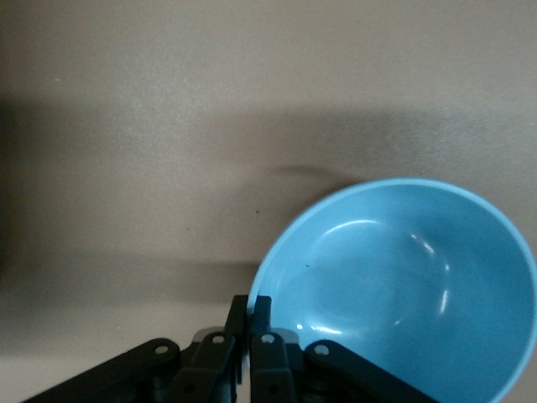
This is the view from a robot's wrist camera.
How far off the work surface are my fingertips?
0.026 m
